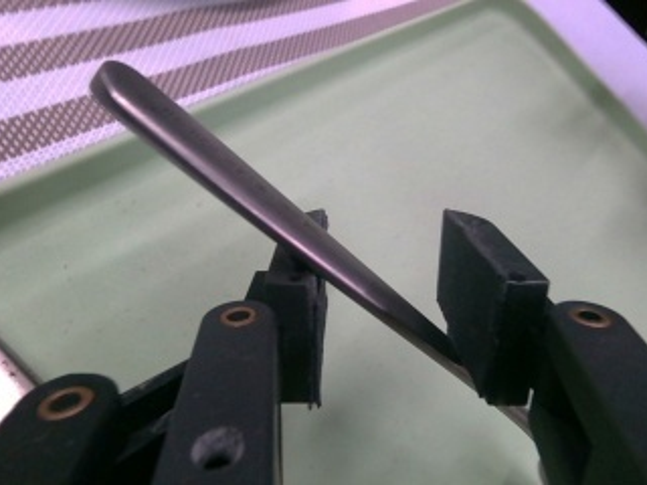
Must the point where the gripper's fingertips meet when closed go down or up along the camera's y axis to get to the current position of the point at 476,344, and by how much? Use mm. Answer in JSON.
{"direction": "down", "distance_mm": 17}

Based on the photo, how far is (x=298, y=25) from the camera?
193 millimetres

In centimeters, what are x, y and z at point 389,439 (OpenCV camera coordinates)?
(1.8, 5.5, 12.2)

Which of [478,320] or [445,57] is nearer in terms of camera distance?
[478,320]

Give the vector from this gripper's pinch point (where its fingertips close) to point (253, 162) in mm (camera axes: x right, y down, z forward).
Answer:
(-37, -28, 34)

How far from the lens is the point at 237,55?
0.552ft

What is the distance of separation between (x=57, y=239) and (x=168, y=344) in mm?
37

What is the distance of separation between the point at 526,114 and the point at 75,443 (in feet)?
0.845

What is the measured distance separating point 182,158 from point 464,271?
2.25 inches

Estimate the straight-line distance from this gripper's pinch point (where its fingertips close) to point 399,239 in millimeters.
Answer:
48

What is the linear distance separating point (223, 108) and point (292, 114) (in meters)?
0.032

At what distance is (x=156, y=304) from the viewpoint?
11.2 cm

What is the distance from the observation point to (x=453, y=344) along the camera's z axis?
93mm

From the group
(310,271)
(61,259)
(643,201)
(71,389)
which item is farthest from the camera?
(643,201)

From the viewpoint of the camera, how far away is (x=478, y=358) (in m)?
0.080

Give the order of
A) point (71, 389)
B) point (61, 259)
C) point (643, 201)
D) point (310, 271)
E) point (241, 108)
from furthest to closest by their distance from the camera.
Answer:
1. point (643, 201)
2. point (241, 108)
3. point (61, 259)
4. point (310, 271)
5. point (71, 389)

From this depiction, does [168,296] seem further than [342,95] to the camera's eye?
No

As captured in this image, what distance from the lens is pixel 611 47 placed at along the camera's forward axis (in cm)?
37.0

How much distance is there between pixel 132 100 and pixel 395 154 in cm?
12.9

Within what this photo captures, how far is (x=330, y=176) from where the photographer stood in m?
0.157

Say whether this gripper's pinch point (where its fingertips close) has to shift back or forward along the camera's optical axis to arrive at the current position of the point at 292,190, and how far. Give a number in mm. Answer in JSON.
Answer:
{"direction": "forward", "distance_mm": 35}

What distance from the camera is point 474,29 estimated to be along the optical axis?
0.851ft

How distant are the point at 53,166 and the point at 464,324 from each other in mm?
100

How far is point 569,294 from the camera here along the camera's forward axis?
187mm

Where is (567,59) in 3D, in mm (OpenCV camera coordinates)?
(164, -123, 287)

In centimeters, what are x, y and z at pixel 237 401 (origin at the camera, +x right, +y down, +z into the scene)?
(-1.0, 1.9, 5.4)

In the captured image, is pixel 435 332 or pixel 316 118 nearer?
pixel 435 332
